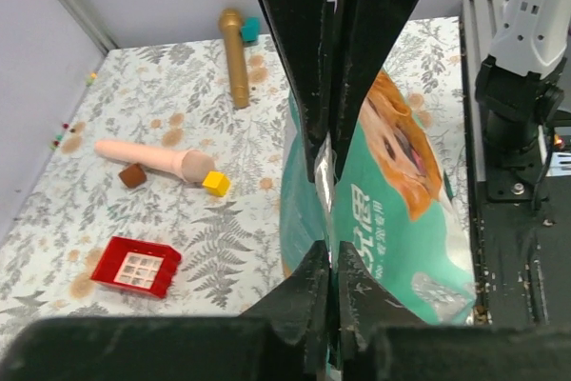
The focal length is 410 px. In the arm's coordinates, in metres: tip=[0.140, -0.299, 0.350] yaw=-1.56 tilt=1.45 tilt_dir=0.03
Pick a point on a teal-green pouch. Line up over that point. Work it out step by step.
Teal-green pouch: pixel (392, 214)
Going straight down, the gripper lands at: (333, 251)
Offset right in the image ≈ 0.020 m
Offset up in the image ≈ 0.047 m
Image right, in the arm's axes = (cos(yaw), sin(yaw)) = (cos(-1.56), sin(-1.56)) = (0.011, -1.000)
Image up, in the arm's axes = (-sin(yaw), cos(yaw)) = (1.000, 0.011)
Move = offset right × image right + offset up × image up = 0.020 × (0.011, -1.000) + 0.047 × (1.000, 0.011) = (0.047, -0.019) m
Target = tip + move = (0.140, -0.299) + (0.047, -0.019) = (0.187, -0.318) m
Distance to move = √(0.047² + (-0.019)²) = 0.051 m
Lined up before the move (within 0.02 m)? 0.051 ≥ 0.02, so no
